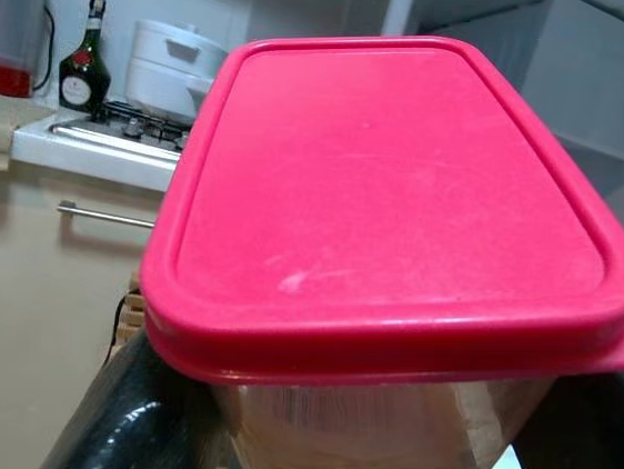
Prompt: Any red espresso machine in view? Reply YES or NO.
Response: NO

Prompt: Locate a pink lid with one point.
Response: (x=389, y=181)

